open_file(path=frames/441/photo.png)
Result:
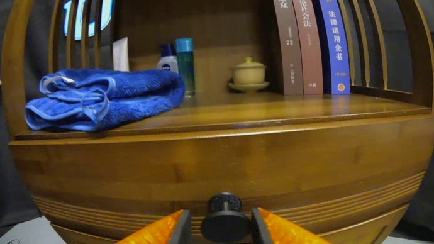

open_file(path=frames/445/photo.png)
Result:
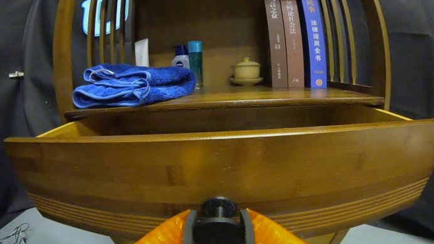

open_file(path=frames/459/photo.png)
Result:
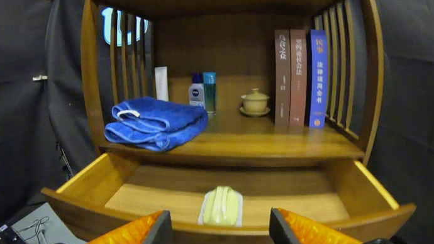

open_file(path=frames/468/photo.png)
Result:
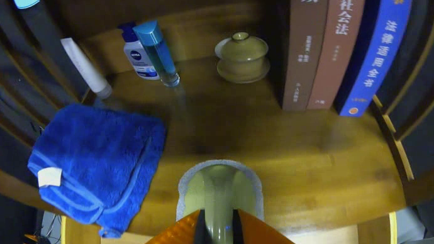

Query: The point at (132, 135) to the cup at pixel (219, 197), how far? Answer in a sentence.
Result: The distance is about 6.1 inches.
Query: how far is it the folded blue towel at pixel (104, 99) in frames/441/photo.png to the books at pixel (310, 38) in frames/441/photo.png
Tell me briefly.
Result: About 12.9 inches apart.
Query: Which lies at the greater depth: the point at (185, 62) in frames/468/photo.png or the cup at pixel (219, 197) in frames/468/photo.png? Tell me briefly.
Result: Looks like the point at (185, 62) in frames/468/photo.png.
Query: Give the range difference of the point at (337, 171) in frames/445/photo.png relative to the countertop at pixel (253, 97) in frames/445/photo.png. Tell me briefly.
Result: Roughly -6.2 inches.
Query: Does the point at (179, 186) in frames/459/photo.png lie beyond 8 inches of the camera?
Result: yes
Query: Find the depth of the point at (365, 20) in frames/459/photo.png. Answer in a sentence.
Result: The depth is 10.0 inches.
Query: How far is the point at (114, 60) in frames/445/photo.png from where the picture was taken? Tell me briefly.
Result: 18.2 inches from the camera.
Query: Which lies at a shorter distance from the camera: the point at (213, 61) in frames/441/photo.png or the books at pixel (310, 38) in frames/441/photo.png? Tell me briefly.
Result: the books at pixel (310, 38) in frames/441/photo.png
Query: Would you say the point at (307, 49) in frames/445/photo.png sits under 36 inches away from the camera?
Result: yes
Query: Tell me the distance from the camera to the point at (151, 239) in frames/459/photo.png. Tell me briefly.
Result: 3.7 inches.
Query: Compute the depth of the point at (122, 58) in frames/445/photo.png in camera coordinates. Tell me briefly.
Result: Around 20.1 inches.
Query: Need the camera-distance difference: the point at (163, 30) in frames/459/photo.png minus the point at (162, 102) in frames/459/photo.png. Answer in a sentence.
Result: The point at (163, 30) in frames/459/photo.png sits 6.0 inches further back.
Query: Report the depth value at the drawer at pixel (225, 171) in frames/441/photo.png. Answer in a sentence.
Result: The camera is 5.7 inches from the drawer at pixel (225, 171) in frames/441/photo.png.
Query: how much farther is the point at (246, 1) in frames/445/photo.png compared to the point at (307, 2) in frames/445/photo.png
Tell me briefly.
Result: By about 7.2 inches.
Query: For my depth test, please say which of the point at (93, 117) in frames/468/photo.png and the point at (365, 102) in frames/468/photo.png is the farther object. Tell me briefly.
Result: Looks like the point at (93, 117) in frames/468/photo.png.
